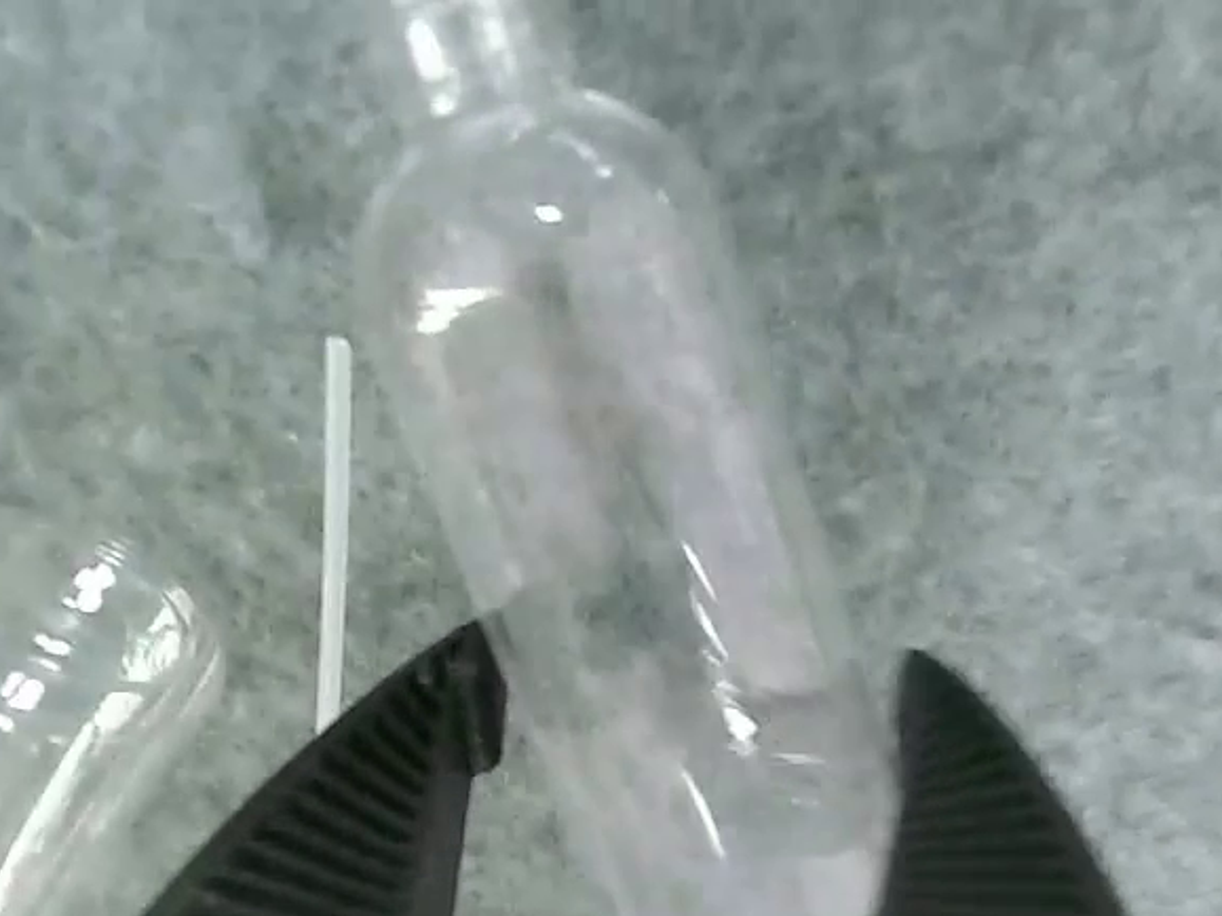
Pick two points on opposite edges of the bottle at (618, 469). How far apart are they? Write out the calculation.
True span ≈ 4.9 cm
Endpoints: (446, 526), (771, 419)
Span in the image = √((771 - 446)² + (526 - 419)²) = 342 px
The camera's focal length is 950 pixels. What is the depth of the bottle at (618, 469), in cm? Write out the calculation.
Distance from the camera = focal length · true span / span in the image = 950 · 4.9 / 342 = 13.6 cm
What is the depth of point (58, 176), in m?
0.124
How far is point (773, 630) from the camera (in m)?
0.131
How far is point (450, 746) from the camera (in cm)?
11.0
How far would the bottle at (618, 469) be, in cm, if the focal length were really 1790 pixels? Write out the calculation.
Distance from the camera = focal length · true span / span in the image = 1790 · 4.9 / 342 = 25.6 cm
